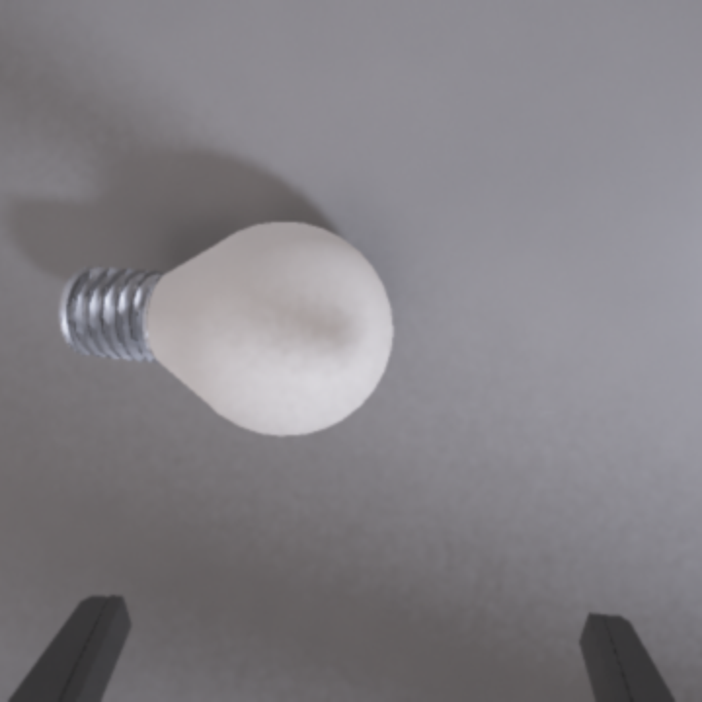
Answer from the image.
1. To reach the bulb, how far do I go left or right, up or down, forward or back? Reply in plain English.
Estimate: 2.7 cm to the left, 2.0 cm up and 5.8 cm forward.
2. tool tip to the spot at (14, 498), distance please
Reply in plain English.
22.6 cm from the fingertips.
